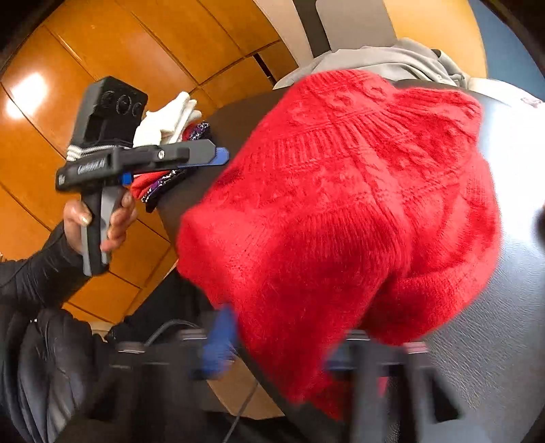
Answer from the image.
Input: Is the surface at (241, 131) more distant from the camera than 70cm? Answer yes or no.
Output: No
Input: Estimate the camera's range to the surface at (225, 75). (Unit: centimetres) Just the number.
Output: 93.8
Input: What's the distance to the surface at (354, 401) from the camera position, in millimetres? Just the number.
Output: 49
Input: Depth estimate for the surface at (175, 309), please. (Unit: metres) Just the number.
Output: 0.336
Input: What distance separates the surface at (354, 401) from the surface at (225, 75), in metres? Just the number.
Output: 1.382
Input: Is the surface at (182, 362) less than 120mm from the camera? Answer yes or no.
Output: Yes
